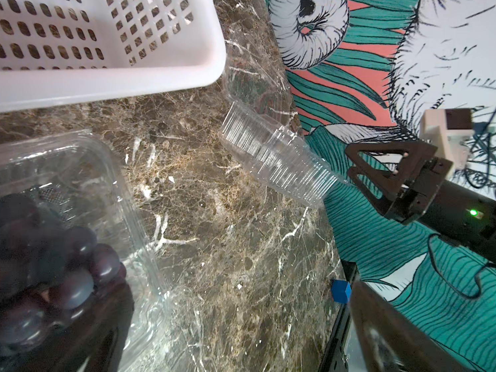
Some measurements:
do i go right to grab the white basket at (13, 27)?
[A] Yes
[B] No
[B] No
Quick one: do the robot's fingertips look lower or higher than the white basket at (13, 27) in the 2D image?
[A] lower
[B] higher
[A] lower
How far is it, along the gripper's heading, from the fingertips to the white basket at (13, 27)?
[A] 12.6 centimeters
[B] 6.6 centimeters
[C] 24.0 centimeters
[A] 12.6 centimeters
